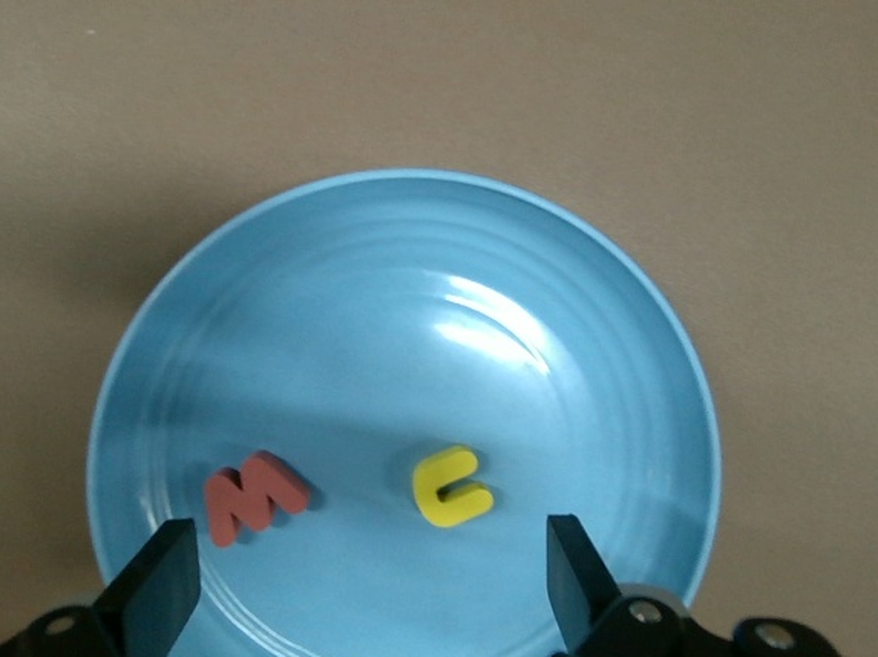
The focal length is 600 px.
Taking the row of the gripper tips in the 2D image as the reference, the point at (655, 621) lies below it.
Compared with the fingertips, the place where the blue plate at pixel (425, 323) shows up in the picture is higher.
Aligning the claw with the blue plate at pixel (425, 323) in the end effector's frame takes 0.6 in to the right and 2.0 in up.
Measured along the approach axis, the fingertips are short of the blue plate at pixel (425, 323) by 1.7 in.
